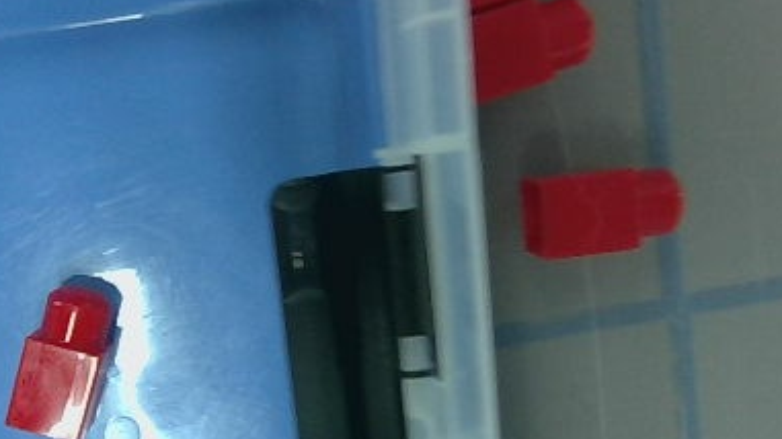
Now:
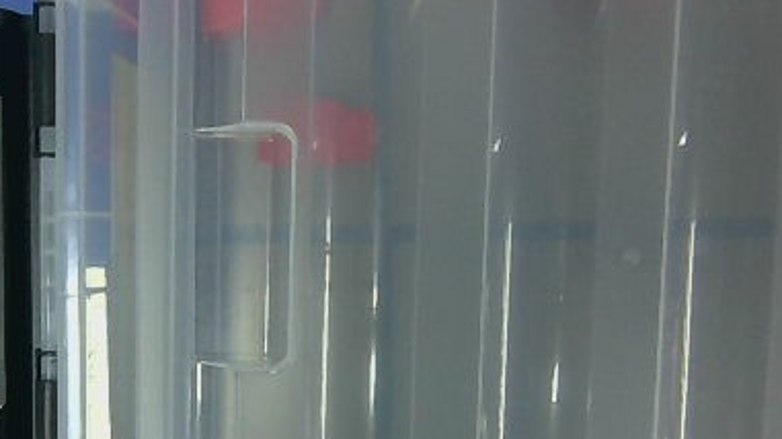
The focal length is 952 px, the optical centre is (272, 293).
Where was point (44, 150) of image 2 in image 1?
[408, 368]
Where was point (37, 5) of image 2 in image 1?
[378, 171]
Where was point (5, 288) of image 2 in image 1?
out of view
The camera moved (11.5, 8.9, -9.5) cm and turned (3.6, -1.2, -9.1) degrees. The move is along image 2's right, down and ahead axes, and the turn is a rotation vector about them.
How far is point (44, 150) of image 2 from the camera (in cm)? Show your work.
Match in image 1: (408, 368)
Lens distortion: small
With the camera's turn undone = (408, 368) rotated by (-3.6, 1.2, 9.1) degrees = (411, 451)
Disparity in x = 411 - 44 = 367 px
Pixels from centre = 411 - 272 = 139 px
Depth = (focal length * move right - pixels from centre * move ahead) / disparity = (952 * 11.5 - 139 * (-9.5)) / 367 = (10948 - (-1320.5)) / 367 = 12268.5 / 367 = 33.4 cm
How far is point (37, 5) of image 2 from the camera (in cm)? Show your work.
Match in image 1: (378, 171)
Lens distortion: small
With the camera's turn undone = (378, 171) rotated by (-3.6, 1.2, 9.1) degrees = (411, 251)
Disparity in x = 411 - 37 = 374 px
Pixels from centre = 411 - 272 = 139 px
Depth = (focal length * move right - pixels from centre * move ahead) / disparity = (952 * 11.5 - 139 * (-9.5)) / 374 = (10948 - (-1320.5)) / 374 = 12268.5 / 374 = 32.8 cm
